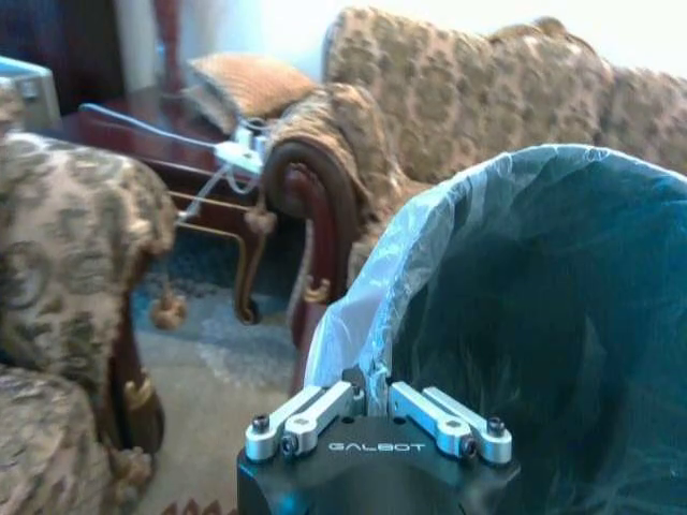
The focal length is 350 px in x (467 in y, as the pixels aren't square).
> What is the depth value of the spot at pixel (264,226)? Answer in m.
Approx. 1.21 meters
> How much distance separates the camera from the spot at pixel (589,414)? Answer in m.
Approx. 0.29 meters
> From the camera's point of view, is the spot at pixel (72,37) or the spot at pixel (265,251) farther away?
The spot at pixel (72,37)
